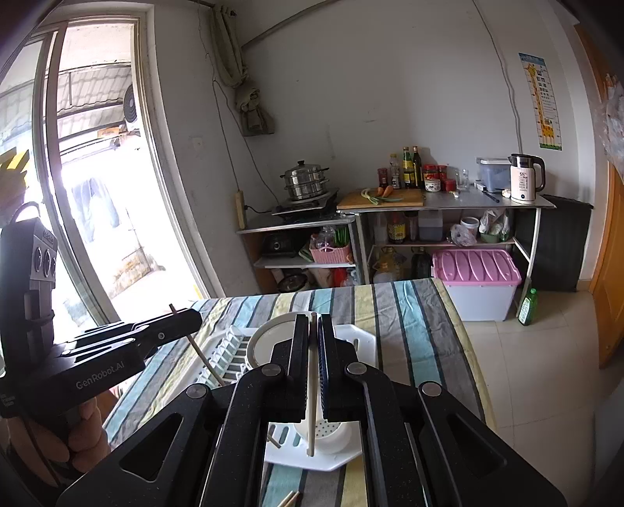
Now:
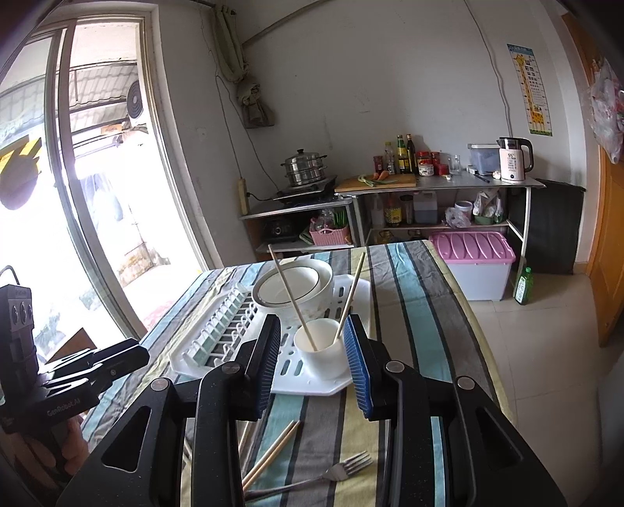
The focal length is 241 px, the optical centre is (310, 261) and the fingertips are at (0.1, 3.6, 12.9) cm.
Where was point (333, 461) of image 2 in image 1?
out of view
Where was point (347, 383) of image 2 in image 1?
[348, 460]
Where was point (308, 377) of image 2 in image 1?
[307, 449]
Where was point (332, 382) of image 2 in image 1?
[332, 457]
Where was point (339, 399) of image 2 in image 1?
[338, 473]
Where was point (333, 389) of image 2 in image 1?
[333, 466]
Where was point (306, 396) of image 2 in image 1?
[305, 469]
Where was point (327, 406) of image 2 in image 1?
[326, 479]
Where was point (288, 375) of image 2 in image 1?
[286, 445]
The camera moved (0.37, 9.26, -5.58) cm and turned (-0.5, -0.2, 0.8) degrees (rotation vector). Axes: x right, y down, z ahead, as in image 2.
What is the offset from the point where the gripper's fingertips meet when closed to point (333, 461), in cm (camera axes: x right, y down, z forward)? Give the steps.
Match in image 1: out of view, so can't triangulate
Estimated depth ≈ 20.4 cm
Right of the camera ≈ 2.7 cm
Down from the camera ≈ 22.8 cm
From the fingertips = (right, down, depth) − fingertips = (2.7, 22.8, 20.4) − (0.1, 3.6, 12.9) = (2.6, 19.2, 7.5) cm
Would closing now pinch that exact spot? no
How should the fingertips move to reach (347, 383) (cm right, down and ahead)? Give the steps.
Match in image 1: (348, 460)
Lens distortion: too large to triangulate
Estimated depth ≈ 28.4 cm
Right of the camera ≈ 4.9 cm
Down from the camera ≈ 15.9 cm
From the fingertips = (right, down, depth) − fingertips = (4.9, 15.9, 28.4) − (0.1, 3.6, 12.9) = (4.8, 12.3, 15.5) cm
Would closing now pinch that exact spot? no
